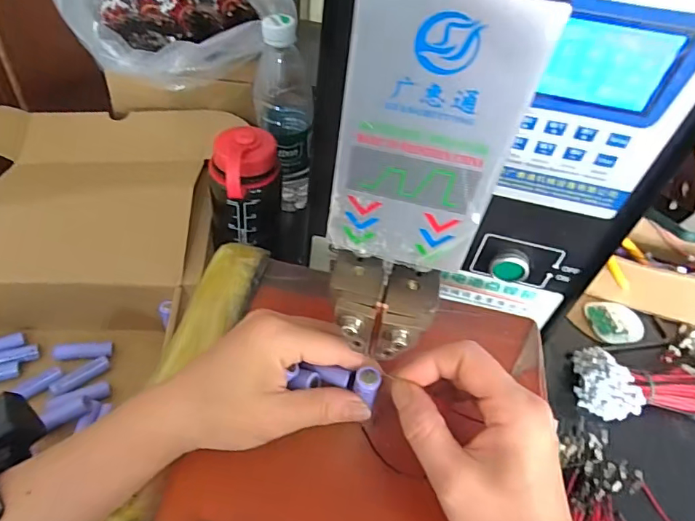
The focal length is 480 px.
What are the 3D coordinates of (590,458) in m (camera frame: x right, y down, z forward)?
(0.207, 0.168, 0.439)

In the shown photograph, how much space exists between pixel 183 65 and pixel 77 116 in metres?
0.178

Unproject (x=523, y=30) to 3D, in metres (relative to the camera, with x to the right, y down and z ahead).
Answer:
(0.057, -0.075, 0.156)

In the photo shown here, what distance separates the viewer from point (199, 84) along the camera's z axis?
50.4cm

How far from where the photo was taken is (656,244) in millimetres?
565

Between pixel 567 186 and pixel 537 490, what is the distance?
0.199 metres

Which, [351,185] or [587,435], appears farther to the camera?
[587,435]

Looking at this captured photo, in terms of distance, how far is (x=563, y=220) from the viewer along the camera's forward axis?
1.194ft

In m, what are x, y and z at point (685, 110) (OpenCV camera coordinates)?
(0.193, -0.087, 0.284)

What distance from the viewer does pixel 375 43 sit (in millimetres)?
168

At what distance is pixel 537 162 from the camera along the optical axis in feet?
1.072

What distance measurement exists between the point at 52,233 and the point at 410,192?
49.8 cm

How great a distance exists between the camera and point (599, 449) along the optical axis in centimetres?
44.5

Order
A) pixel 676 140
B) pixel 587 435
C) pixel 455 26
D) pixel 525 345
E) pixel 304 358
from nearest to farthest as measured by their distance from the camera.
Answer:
pixel 455 26, pixel 304 358, pixel 676 140, pixel 525 345, pixel 587 435

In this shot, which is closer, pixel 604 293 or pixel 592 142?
pixel 592 142

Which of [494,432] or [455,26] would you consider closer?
[455,26]

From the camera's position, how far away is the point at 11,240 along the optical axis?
499 mm

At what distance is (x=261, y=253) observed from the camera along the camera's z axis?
0.385 m

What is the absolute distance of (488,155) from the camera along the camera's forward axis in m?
0.192

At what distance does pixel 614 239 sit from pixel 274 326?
0.834ft

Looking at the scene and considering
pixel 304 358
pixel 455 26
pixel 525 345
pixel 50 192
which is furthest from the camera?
pixel 50 192

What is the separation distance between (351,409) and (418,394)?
0.044 meters

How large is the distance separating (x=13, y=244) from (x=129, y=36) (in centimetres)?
26.3
